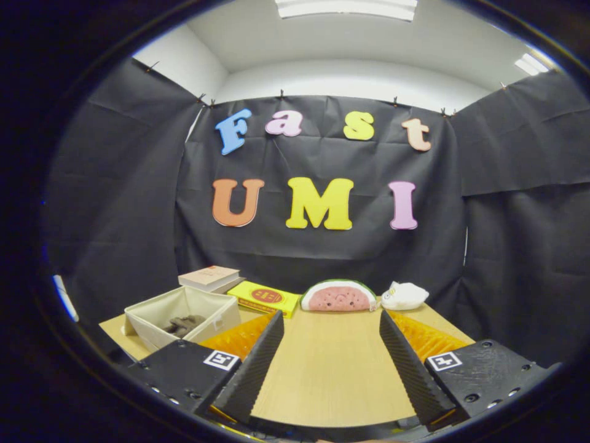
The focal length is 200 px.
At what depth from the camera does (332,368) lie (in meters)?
0.345

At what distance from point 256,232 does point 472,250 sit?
1.280 metres

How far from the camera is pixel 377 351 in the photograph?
399 millimetres

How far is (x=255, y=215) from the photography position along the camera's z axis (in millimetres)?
1124

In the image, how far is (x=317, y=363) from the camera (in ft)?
1.222

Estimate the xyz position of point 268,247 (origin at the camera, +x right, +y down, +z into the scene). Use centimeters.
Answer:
(-14.9, 16.0, 109.5)

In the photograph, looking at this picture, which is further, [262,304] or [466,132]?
[466,132]

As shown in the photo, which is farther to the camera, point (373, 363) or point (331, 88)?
point (331, 88)

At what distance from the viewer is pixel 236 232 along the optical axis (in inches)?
44.58

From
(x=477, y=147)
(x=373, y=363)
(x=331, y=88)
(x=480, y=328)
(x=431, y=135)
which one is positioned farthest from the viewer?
(x=331, y=88)

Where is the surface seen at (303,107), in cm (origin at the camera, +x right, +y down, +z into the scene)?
(1.0, -89.1, 115.5)

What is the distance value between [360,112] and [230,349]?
1424 mm

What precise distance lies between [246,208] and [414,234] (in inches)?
38.68

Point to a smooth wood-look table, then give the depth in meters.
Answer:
(334,369), 0.339 meters

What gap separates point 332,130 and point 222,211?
87.2 centimetres

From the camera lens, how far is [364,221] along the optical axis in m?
1.020

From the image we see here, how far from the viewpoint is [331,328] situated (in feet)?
1.875

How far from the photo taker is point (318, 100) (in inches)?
44.73
